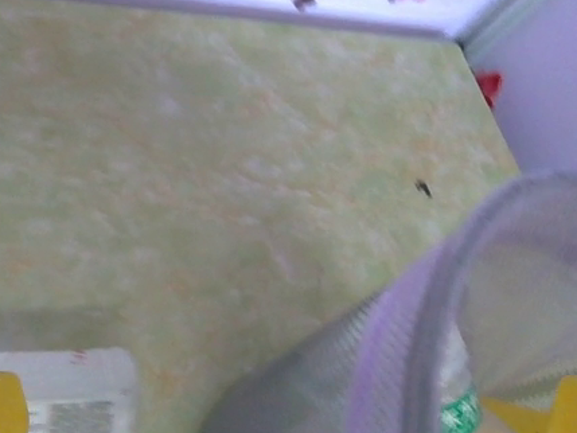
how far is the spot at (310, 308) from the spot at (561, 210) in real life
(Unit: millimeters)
257
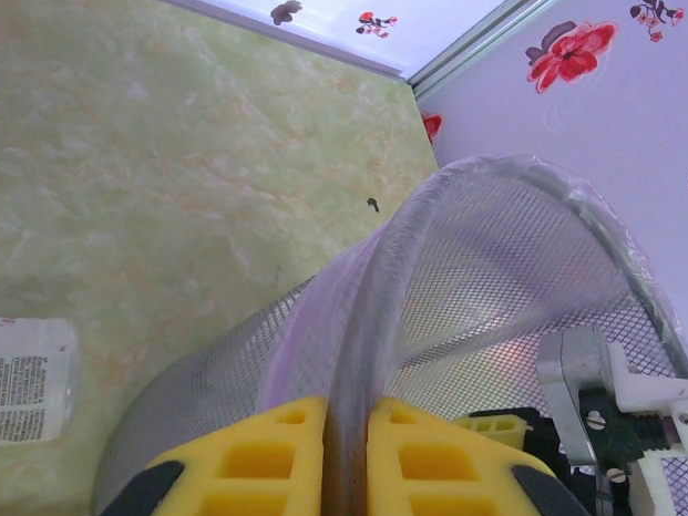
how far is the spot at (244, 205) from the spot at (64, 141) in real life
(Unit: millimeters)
157
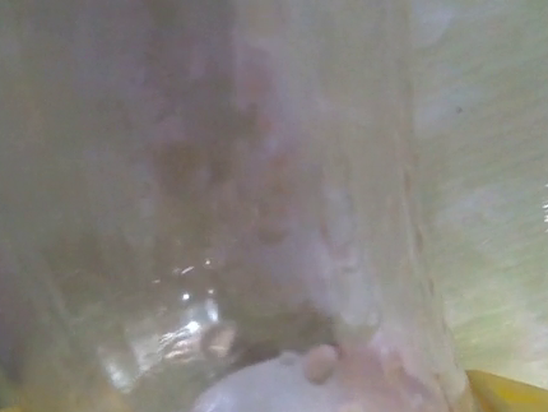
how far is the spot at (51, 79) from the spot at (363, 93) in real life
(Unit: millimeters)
53
